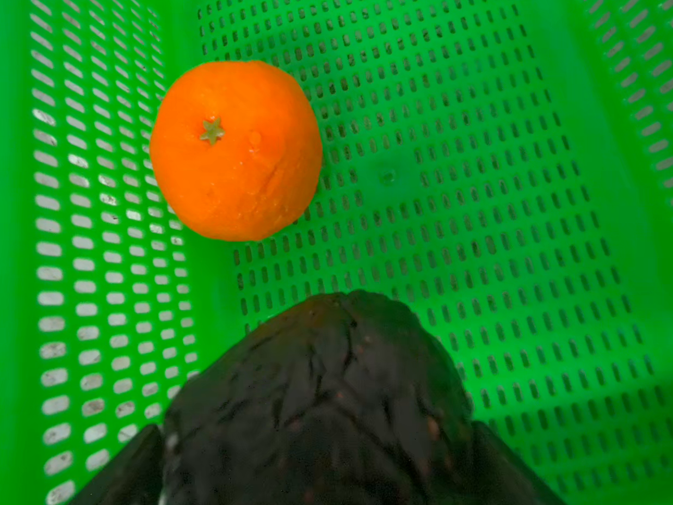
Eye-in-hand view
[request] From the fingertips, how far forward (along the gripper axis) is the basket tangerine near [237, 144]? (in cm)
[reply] Roughly 7.5 cm.
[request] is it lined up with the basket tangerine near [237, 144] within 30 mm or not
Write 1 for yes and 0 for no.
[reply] 0
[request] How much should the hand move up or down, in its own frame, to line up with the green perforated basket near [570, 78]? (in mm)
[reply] Up by 72 mm.
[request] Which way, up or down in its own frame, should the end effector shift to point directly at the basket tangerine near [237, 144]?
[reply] Up.
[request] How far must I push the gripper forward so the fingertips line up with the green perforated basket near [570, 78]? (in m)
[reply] Roughly 0.123 m.
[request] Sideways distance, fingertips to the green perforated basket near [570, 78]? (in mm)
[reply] Right by 120 mm.
